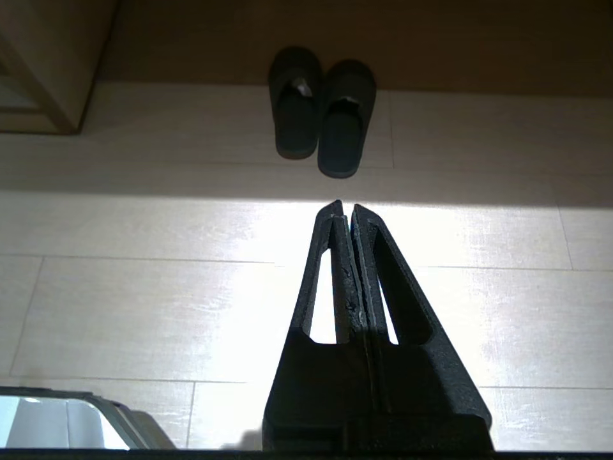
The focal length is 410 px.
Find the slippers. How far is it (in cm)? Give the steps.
Pixel: (321, 108)
Opposite edges: (270, 100), (368, 125)
Apparent span = √((368 - 270)² + (125 - 100)²) = 101 px
True span ≈ 20.2 cm
Depth = focal length × true span / apparent span = 410 × 20.2 / 101 = 82.0 cm
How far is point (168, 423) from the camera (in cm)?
60.6
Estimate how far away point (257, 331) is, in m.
0.662
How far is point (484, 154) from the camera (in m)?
0.803
